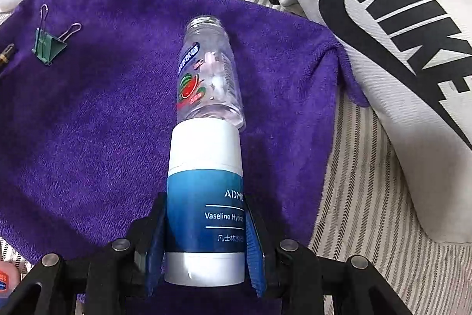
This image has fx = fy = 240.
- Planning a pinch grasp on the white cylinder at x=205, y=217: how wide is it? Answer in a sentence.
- I'd say 3.3 cm.
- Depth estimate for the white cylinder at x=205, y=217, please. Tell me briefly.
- Estimated at 9.1 cm.
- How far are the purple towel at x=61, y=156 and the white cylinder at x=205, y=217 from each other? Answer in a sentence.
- I'd say 11.3 cm.
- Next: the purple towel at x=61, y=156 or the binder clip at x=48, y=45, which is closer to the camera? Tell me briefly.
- The purple towel, by the look of it.
